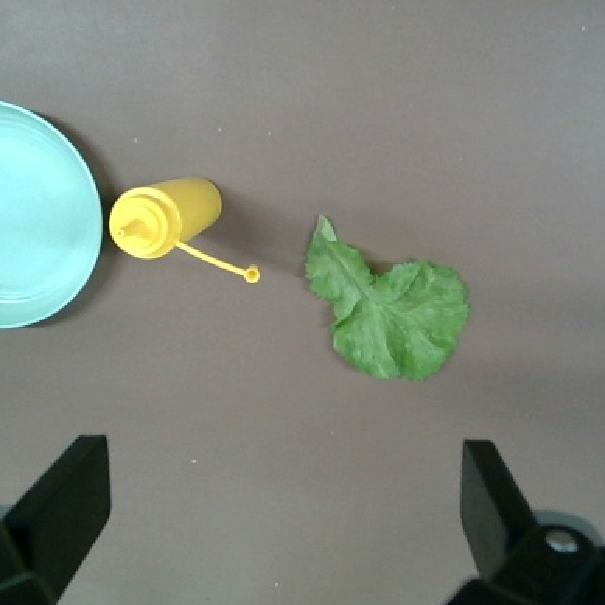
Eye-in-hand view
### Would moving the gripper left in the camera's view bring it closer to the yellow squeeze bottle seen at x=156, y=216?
yes

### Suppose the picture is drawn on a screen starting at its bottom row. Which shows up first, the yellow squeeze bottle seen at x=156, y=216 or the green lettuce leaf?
the green lettuce leaf

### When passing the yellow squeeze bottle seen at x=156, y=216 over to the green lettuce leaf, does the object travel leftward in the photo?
no

